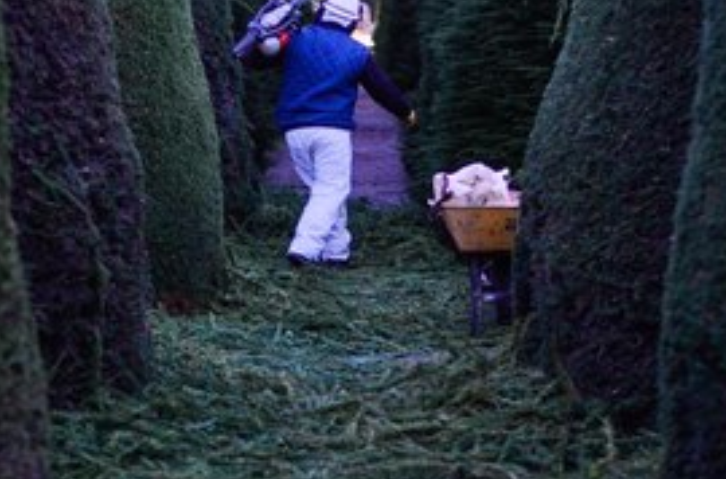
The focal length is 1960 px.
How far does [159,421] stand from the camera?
7412 millimetres

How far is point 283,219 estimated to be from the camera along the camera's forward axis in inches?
627

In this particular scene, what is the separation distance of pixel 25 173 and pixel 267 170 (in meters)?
12.9

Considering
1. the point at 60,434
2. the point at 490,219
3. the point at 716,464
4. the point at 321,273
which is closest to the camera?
the point at 716,464

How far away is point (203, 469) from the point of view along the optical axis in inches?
263

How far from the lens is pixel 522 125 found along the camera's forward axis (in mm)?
13353

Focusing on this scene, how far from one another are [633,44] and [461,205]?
2688 millimetres

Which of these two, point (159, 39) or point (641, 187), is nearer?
point (641, 187)

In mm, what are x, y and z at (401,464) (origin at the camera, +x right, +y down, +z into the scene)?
(134, 780, 6824)

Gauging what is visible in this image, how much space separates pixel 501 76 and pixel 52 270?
660 cm

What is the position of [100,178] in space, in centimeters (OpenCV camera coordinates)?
(-103, -24, 762)

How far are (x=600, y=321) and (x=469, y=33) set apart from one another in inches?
260

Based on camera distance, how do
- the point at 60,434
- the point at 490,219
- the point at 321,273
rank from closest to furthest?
the point at 60,434, the point at 490,219, the point at 321,273

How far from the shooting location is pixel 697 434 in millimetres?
5373

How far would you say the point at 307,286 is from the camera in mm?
12412

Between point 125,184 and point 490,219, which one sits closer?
point 125,184

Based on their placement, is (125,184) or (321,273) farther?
(321,273)

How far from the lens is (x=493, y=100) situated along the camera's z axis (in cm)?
1343

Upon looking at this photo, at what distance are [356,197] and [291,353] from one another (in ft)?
28.3

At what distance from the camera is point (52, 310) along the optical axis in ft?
23.7

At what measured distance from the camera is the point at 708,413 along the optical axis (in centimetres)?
528

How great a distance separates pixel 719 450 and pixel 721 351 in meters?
0.27

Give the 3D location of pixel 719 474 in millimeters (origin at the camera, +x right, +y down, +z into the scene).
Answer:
(928, 615, 5191)
